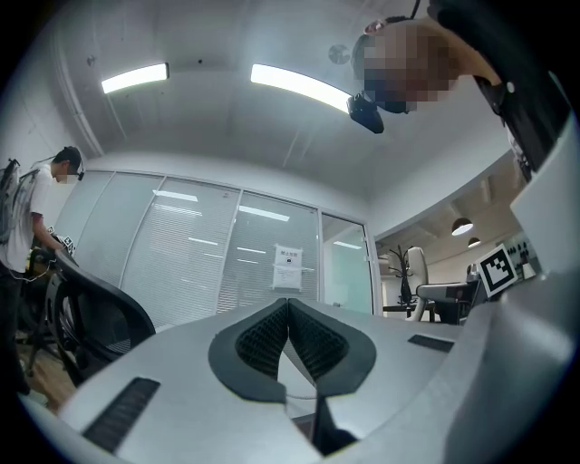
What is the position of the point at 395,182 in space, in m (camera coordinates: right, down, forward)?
(1.792, -0.844, 1.859)

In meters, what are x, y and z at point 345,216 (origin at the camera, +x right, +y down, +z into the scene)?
(0.916, -0.270, 2.067)

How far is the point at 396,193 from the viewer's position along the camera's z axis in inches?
71.32

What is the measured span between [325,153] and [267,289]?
2.452 m

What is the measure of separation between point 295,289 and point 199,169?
1.942m

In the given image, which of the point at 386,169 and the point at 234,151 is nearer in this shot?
the point at 234,151

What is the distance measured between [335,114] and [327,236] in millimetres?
1933

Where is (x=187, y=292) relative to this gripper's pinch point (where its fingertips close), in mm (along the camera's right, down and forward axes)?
(-950, 501, 940)

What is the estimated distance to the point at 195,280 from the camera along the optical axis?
1.117m

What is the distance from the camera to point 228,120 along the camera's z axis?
1785mm

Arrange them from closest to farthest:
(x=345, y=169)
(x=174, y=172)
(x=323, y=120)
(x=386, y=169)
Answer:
(x=174, y=172) < (x=323, y=120) < (x=386, y=169) < (x=345, y=169)

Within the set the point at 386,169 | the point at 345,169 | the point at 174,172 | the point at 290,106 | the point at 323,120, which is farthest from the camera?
the point at 345,169

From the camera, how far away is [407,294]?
4.036 feet

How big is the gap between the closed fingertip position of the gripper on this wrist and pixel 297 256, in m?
1.458

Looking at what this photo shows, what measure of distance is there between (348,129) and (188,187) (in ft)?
8.408

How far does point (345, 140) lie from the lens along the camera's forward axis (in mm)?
2027

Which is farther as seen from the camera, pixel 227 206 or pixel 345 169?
pixel 345 169

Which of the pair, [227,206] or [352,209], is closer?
[227,206]

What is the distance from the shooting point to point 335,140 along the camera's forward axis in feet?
6.757

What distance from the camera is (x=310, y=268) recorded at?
1.554 m

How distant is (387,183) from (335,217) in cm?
120.3

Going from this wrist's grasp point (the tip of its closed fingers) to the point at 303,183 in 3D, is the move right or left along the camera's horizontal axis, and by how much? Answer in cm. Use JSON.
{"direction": "right", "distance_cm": 22.5}

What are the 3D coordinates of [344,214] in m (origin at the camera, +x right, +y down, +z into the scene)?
(0.904, -0.299, 2.071)

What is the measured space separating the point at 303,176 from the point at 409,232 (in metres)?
2.136

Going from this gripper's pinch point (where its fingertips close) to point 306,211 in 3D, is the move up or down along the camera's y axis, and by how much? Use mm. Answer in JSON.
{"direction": "up", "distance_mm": 350}

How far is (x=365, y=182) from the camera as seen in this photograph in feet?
8.555

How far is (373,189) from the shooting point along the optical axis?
7.622 ft
